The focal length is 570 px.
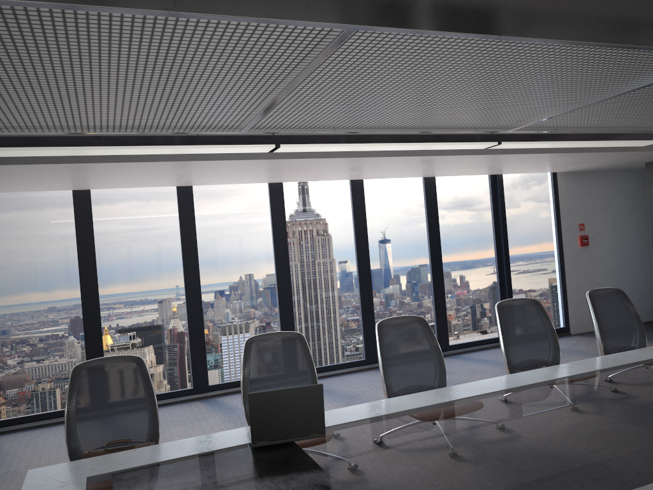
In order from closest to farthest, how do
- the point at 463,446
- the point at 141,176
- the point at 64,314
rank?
the point at 463,446 → the point at 141,176 → the point at 64,314

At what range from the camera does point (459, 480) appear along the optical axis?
86.6 inches

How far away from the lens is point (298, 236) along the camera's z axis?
7.37 meters

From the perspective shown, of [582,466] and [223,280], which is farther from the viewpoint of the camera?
[223,280]

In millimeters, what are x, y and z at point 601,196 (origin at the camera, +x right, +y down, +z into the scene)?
(4463, -783, 9194)

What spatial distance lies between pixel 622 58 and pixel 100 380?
2971mm

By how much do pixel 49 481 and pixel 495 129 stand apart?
117 inches

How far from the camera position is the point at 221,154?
16.6 feet

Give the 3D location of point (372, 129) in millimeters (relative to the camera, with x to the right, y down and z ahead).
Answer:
(247, -624, 3066)

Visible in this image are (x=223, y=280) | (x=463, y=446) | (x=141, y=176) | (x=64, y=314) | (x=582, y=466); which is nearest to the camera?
(x=582, y=466)

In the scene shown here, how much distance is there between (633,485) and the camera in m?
2.03

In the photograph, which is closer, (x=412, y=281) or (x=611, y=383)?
(x=611, y=383)

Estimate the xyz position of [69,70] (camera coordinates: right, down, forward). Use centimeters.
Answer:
(-81, -55, 178)

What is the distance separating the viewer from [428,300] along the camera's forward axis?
317 inches

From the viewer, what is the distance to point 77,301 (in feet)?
20.9

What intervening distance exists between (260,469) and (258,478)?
0.29ft

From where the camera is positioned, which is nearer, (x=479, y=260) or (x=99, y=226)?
(x=99, y=226)

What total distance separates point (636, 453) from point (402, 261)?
18.5 ft

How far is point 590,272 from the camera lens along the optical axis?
29.7ft

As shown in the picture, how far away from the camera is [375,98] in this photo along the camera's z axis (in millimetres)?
2443

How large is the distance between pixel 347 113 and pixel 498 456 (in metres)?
1.67

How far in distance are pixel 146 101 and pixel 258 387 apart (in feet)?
6.44

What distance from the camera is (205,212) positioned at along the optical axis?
694 centimetres
